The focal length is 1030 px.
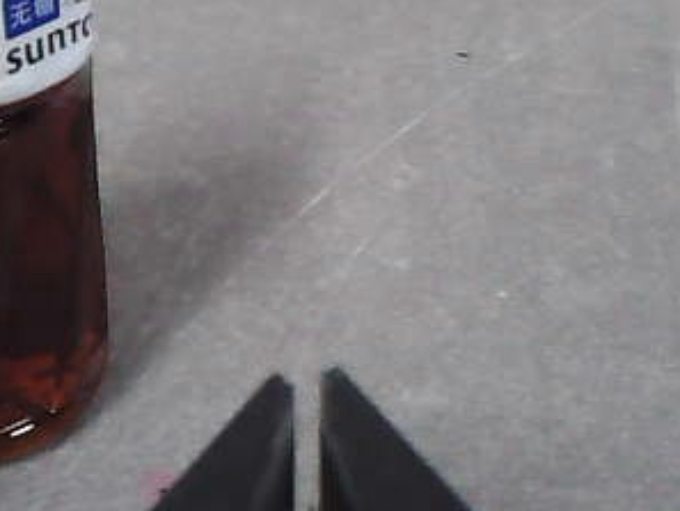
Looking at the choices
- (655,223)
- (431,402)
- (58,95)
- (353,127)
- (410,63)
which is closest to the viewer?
(58,95)

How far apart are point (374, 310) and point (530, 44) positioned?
0.196 meters

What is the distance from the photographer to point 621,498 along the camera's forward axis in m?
0.268

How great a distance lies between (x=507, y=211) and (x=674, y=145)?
0.294ft

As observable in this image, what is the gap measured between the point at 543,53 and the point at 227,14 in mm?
140

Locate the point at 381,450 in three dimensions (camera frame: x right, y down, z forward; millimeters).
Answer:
(4, 19, 102)

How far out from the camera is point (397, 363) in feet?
0.967

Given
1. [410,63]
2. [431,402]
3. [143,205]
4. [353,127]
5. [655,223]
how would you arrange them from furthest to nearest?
[410,63] → [353,127] → [655,223] → [143,205] → [431,402]

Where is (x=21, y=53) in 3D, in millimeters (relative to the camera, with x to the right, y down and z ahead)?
(-60, -38, 192)

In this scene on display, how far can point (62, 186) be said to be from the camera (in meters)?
0.217

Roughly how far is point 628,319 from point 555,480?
0.231 ft

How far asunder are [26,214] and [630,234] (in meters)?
0.216

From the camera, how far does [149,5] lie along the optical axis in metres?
0.446

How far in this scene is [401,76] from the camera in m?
0.420

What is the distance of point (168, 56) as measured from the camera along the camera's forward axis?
16.25 inches

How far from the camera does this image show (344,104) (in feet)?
1.310

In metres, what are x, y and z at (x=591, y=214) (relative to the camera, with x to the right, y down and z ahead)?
(0.087, -0.015, 0.361)

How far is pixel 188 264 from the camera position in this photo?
317 millimetres

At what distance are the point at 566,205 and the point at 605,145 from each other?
0.157 ft

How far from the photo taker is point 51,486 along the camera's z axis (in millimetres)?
249

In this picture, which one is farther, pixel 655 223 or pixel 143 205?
pixel 655 223

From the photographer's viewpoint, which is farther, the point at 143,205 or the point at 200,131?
the point at 200,131
